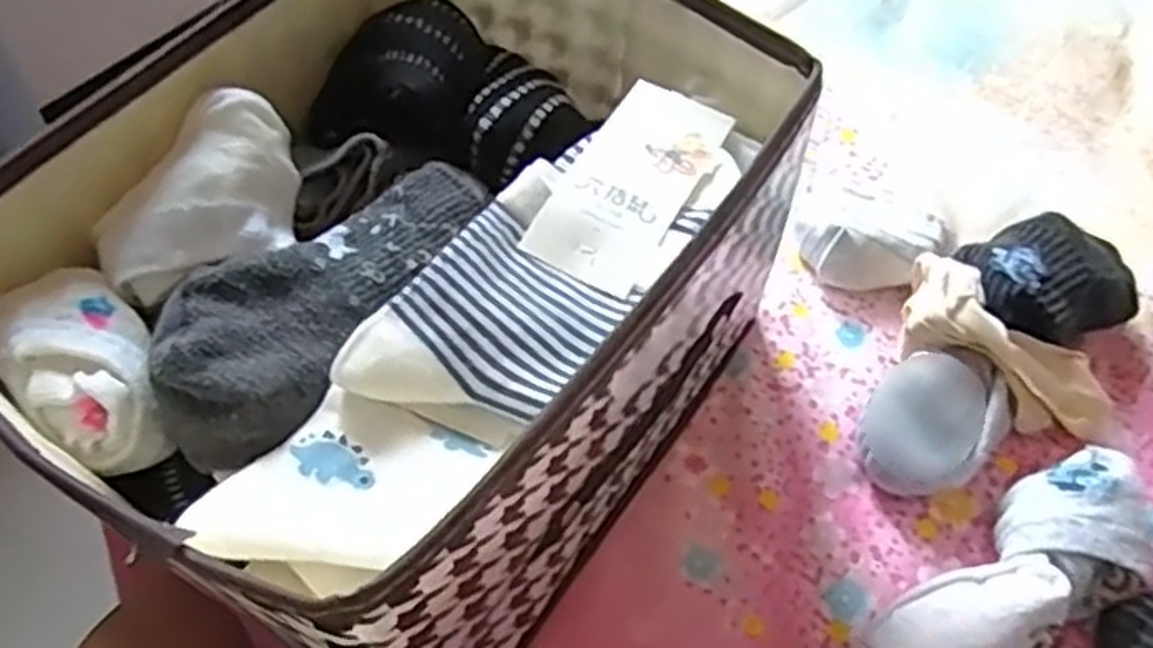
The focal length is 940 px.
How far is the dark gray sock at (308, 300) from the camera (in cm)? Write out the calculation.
Endpoints: (445, 162), (192, 466)
True size ≈ 13.9 cm
Size in the image = √((445 − 192)² + (466 − 162)²) = 396 px
Depth = focal length × true size ÷ size in the image = 940 × 13.9 ÷ 396 = 33.0 cm
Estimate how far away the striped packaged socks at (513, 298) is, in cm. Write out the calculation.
Endpoints: (697, 101), (411, 412)
True size ≈ 14.7 cm
Size in the image = √((697 − 411)² + (412 − 101)²) = 423 px
Depth = focal length × true size ÷ size in the image = 940 × 14.7 ÷ 423 = 32.7 cm
